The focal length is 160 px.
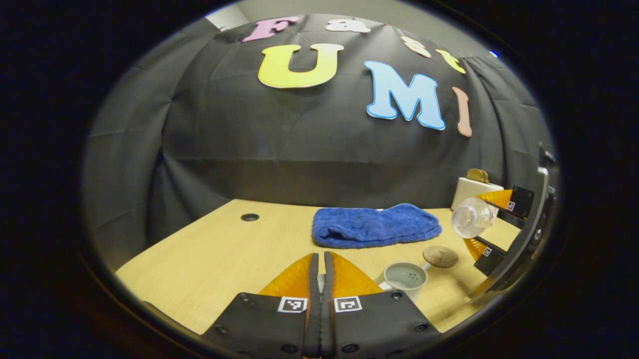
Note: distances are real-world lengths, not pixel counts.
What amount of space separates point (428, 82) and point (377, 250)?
0.816 metres

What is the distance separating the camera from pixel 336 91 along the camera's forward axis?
500mm

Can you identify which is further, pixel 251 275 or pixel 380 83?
pixel 380 83

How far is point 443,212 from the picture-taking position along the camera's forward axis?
53.2 cm

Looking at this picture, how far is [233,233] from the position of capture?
1.152 ft

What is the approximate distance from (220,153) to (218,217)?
28.4cm

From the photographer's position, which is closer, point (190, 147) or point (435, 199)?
point (190, 147)

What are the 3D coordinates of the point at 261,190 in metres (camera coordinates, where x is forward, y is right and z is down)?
(0.588, -0.222, 0.029)

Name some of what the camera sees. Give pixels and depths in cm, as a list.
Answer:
- table [209,259]: 22.9 cm

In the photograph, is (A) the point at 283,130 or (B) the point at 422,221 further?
(A) the point at 283,130

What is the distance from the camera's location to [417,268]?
16.4 cm

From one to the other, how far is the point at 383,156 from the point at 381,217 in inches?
10.37

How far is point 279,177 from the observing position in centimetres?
57.1

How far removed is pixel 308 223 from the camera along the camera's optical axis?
1.498 feet

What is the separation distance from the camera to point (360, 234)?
355mm

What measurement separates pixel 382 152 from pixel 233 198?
2.062 feet

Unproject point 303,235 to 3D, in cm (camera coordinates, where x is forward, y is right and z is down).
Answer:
(38.9, -4.0, 15.0)

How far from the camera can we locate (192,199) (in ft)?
1.796
